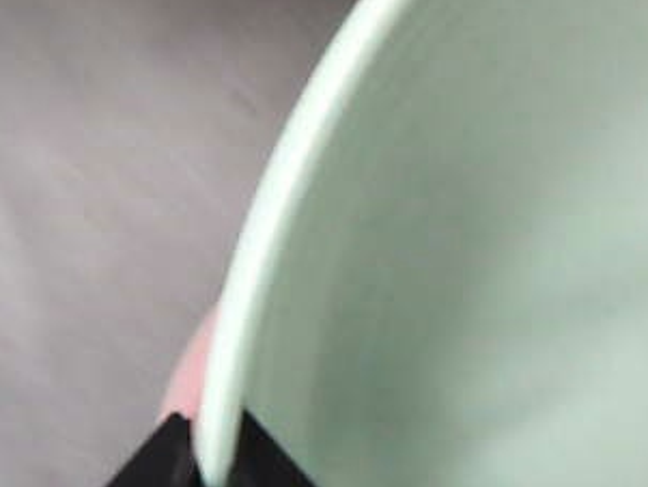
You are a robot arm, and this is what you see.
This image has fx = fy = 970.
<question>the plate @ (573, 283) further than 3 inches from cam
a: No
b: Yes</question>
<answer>b: Yes</answer>
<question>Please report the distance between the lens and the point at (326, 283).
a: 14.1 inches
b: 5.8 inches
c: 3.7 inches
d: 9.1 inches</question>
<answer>b: 5.8 inches</answer>
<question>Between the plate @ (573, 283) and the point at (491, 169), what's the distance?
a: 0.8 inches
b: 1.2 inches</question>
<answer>b: 1.2 inches</answer>
